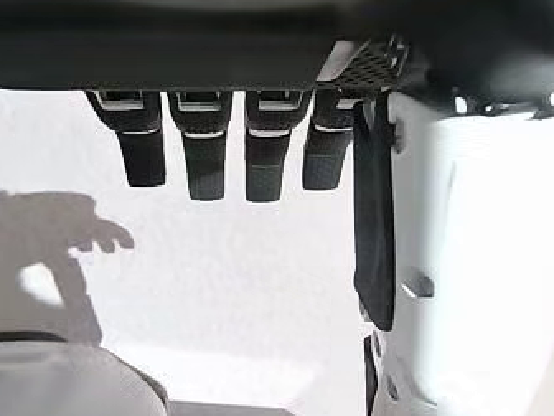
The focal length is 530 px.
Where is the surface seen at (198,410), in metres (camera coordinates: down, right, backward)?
(0.231, -0.089, -0.599)

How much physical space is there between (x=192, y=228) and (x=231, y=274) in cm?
7.6

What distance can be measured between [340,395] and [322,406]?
0.03m

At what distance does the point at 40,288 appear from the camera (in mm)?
541

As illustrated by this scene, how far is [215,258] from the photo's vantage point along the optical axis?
0.66 meters

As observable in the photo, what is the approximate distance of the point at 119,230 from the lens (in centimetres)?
60.0

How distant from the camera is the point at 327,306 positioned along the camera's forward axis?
73.0cm

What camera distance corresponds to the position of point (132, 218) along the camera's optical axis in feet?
2.00

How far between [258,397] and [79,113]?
394 mm

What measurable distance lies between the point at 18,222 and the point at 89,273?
0.296 feet

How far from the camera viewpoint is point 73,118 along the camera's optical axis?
59.9cm

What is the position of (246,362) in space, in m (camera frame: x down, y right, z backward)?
(0.188, -0.037, -0.644)

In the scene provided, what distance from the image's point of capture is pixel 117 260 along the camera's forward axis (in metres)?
0.59

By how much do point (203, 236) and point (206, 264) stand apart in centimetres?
3.5

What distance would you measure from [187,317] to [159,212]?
5.08 inches

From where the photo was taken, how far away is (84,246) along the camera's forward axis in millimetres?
575

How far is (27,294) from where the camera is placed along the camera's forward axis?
1.746ft

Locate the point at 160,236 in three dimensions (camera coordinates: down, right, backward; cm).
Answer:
(3.5, -13.7, -62.5)
